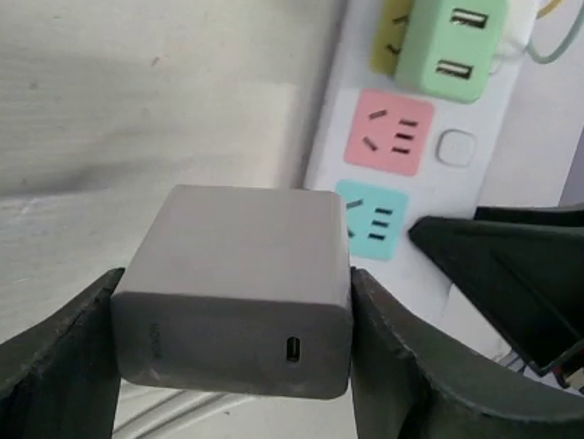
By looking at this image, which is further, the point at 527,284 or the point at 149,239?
the point at 527,284

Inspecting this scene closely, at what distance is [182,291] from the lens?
11.8 centimetres

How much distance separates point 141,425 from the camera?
255 mm

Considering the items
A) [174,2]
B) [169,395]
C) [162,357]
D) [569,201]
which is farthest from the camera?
[569,201]

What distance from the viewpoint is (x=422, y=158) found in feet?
0.823

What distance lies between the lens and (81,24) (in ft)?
0.551

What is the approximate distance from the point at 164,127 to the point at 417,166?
0.378 ft

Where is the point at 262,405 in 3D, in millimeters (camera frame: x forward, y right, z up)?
(323, -17, -106)

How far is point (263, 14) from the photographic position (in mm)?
221

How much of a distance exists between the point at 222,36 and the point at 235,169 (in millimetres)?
58

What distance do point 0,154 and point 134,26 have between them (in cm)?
6.0

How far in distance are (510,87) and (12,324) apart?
8.72 inches

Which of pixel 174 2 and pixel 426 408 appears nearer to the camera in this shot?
pixel 426 408

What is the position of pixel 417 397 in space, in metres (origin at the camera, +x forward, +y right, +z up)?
(0.077, 0.017, -0.024)

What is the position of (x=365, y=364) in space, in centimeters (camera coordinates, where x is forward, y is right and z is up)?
(11.1, 1.4, -2.8)

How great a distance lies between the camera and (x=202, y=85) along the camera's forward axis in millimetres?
211

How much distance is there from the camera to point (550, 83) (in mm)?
486

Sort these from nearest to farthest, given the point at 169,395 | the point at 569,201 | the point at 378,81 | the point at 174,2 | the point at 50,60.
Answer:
the point at 50,60
the point at 174,2
the point at 378,81
the point at 169,395
the point at 569,201

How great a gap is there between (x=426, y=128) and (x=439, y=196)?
0.106ft

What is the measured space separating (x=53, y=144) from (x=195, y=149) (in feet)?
0.194

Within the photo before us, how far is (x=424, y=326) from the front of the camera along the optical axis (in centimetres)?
10.3

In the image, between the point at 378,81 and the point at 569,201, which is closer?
the point at 378,81

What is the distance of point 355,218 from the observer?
0.848 feet
